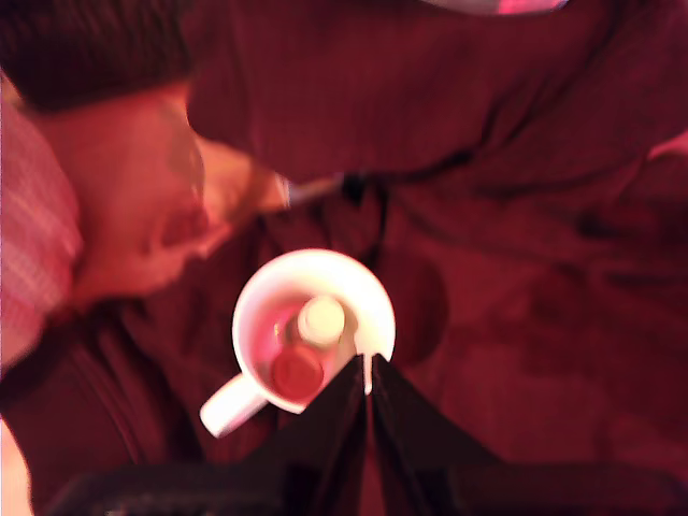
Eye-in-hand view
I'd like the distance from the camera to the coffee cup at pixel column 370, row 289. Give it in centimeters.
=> 25.8 centimeters
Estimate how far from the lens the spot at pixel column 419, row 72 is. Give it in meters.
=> 0.261 meters
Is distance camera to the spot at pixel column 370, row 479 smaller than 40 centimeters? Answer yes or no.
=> yes
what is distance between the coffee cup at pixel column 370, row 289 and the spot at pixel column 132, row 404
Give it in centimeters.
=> 16.0 centimeters
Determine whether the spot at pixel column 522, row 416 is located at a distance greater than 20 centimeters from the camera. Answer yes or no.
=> yes
